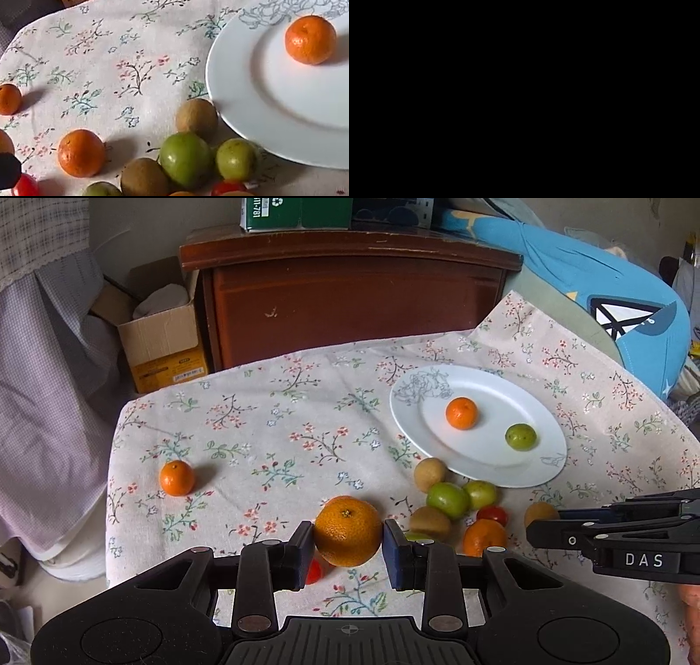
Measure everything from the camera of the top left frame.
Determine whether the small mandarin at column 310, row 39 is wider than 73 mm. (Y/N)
N

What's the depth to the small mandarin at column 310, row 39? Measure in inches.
10.1 in or so.

